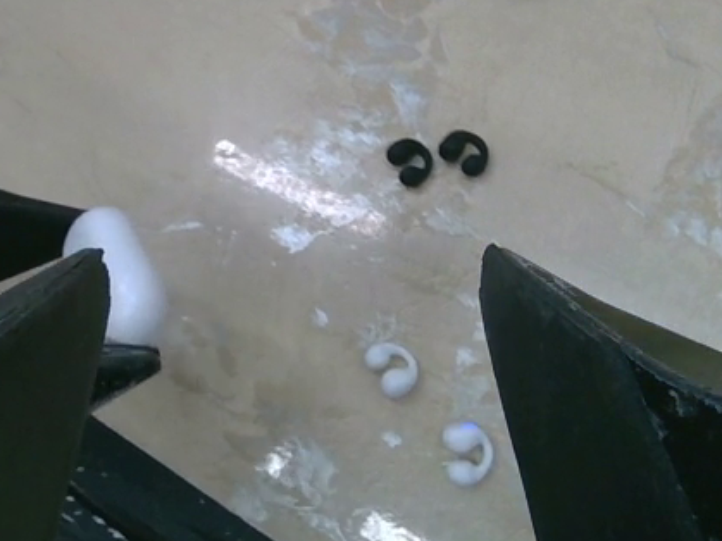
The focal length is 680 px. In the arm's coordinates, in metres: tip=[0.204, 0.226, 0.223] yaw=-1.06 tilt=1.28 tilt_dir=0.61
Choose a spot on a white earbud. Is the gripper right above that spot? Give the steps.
White earbud: at (397, 381)
Where the gripper would land: (424, 369)
Error right in the picture ≈ -0.012 m
Error up in the picture ≈ -0.007 m
Picture right, in the arm's axes = (cos(yaw), sin(yaw)) = (cos(-1.06), sin(-1.06)) = (0.489, -0.872)
Picture up, in the arm's axes = (-sin(yaw), cos(yaw)) = (0.872, 0.489)
Move = error right × picture right + error up × picture up = -0.012 × (0.489, -0.872) + (-0.007) × (0.872, 0.489) = (-0.012, 0.007) m
Target = tip + move = (0.204, 0.226) + (-0.012, 0.007) = (0.192, 0.233) m
Length of the move = √((-0.012)² + 0.007²) = 0.014 m
Lined up (within 0.02 m)? 0.014 < 0.02, so yes
